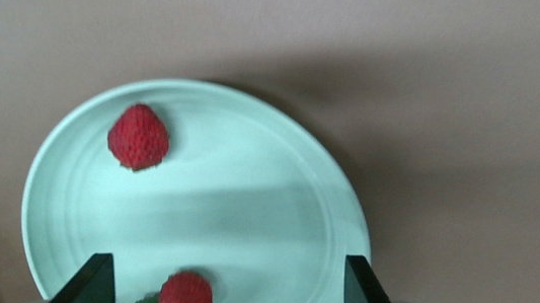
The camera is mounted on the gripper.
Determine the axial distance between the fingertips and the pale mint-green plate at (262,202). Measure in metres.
Roughly 0.061 m.

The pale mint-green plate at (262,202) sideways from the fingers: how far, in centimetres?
It comes to 1.4 cm right.

